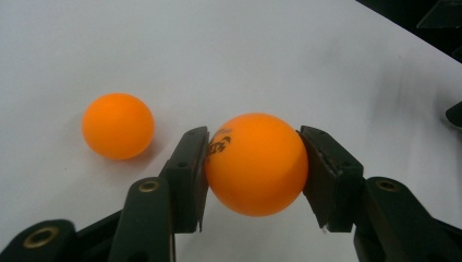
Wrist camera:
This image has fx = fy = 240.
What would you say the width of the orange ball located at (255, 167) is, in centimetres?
3 centimetres
